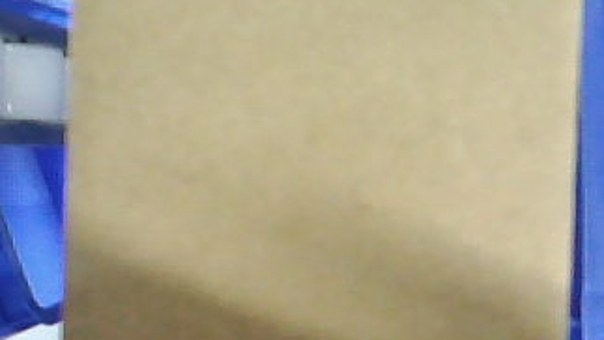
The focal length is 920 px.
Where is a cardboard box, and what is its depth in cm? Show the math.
Position in the image: (326, 200)
Edge pixels: (70, 211), (571, 225)
Size in the image = sqrt((571 - 70)^2 + (225 - 211)^2) = 501 px
True size: about 4.9 cm
Distance = focal length * true size / size in the image = 920 * 4.9 / 501 = 9.0 cm
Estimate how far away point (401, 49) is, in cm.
8.7
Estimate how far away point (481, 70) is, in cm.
8.7
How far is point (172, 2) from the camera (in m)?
0.089
